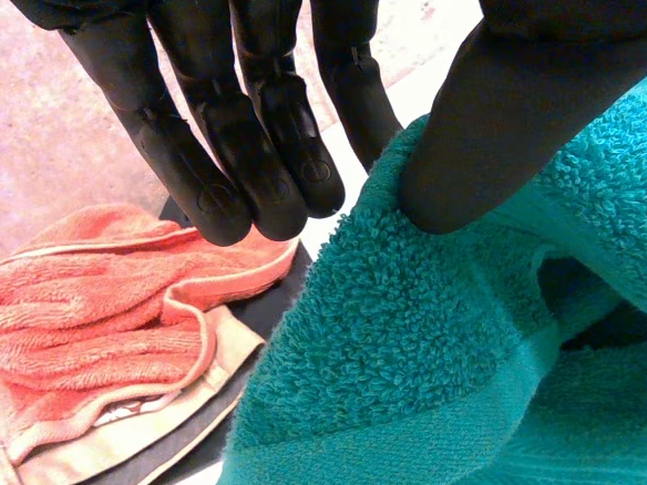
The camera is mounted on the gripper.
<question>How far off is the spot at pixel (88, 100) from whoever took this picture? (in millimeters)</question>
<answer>Close to 524 mm.</answer>
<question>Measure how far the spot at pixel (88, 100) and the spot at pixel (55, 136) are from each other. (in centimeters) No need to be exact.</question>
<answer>Somewhere around 6 cm.</answer>
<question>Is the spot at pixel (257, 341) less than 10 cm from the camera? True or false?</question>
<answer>False</answer>
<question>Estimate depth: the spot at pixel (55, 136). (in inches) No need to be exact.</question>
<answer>Approximately 21 in.</answer>
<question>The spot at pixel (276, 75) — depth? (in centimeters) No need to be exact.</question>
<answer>The spot at pixel (276, 75) sits about 13 cm away.</answer>
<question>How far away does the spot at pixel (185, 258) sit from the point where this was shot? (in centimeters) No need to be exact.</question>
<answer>Roughly 33 cm.</answer>
